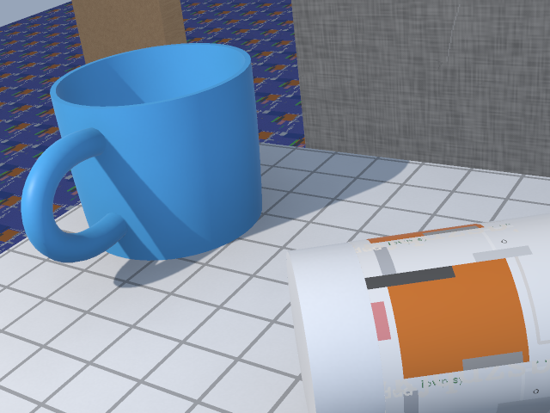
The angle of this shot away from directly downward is 63 degrees.
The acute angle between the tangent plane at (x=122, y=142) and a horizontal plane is 89 degrees.
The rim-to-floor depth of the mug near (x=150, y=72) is 0.057 m.
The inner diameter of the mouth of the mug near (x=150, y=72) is 0.071 m.
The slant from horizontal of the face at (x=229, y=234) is 85 degrees.
